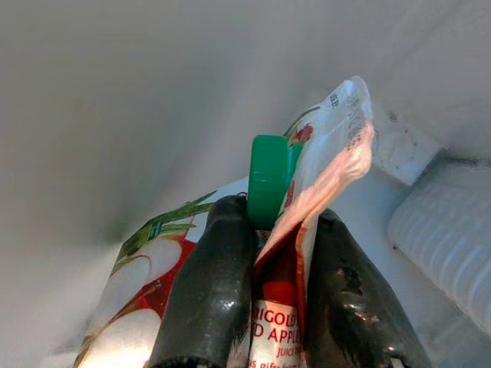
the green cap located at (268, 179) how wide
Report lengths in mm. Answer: 10 millimeters.
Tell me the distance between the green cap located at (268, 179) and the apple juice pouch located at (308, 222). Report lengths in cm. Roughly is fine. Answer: 2 centimeters.
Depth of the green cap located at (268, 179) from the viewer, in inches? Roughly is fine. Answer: 3 inches.
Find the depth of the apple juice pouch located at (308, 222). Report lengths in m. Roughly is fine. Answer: 0.06 meters.
